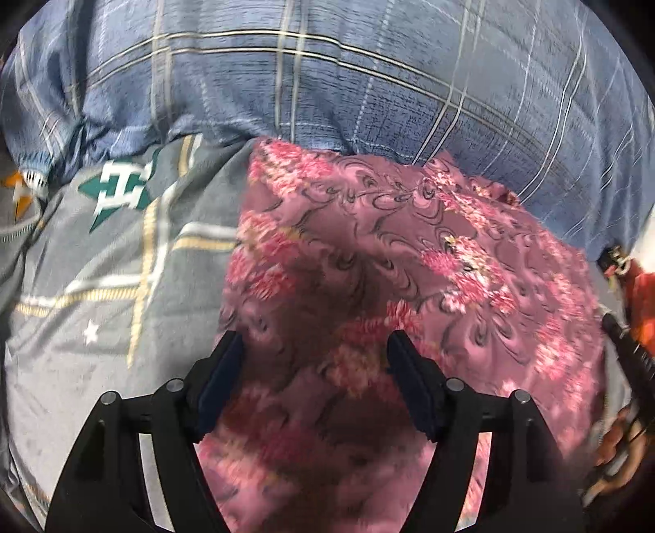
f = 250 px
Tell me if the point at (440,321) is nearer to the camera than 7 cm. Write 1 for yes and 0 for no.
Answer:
0
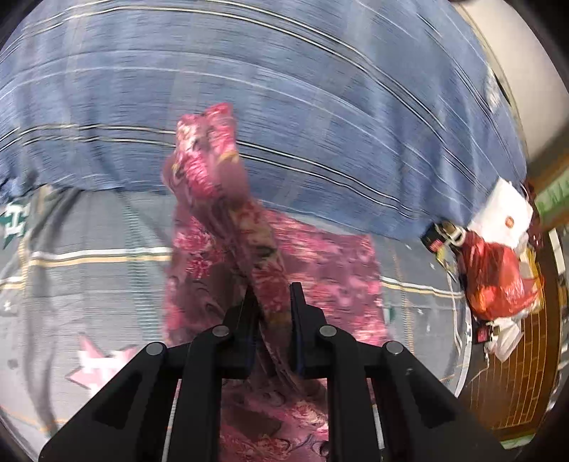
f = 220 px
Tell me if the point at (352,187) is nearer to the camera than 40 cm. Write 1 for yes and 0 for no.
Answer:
1
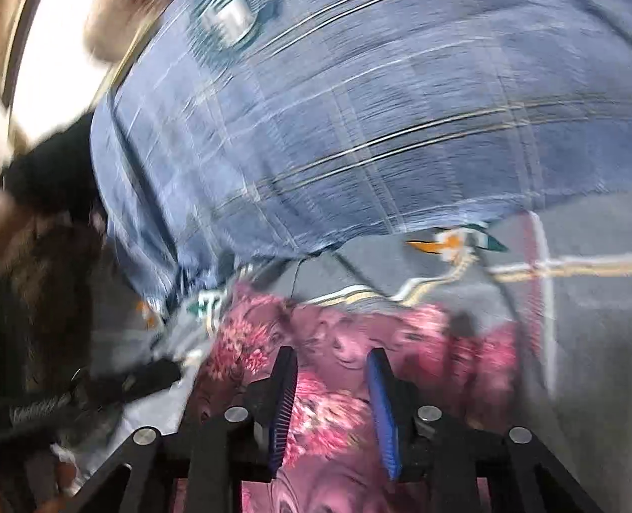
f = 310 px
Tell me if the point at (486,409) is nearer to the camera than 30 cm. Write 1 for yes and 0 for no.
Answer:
1
